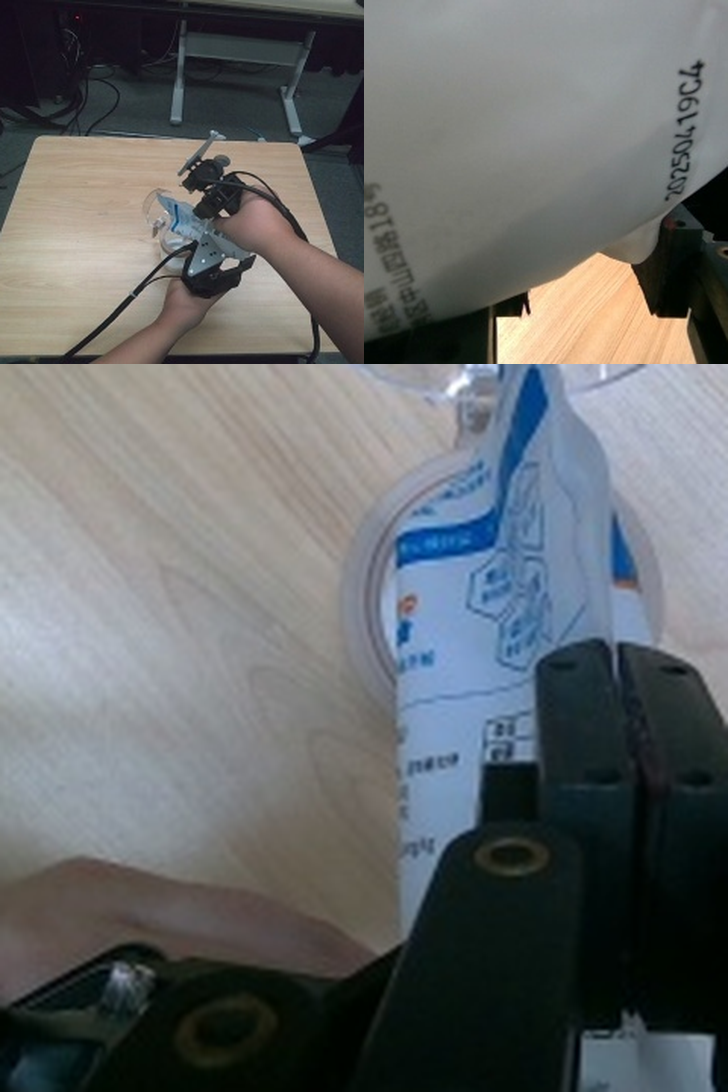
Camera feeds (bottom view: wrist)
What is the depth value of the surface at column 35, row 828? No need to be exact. Its depth is about 32 cm.
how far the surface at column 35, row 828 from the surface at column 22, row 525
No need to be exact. The distance is about 10 cm.
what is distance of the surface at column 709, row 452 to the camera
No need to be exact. It's about 30 cm away.
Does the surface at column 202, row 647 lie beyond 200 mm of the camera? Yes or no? yes
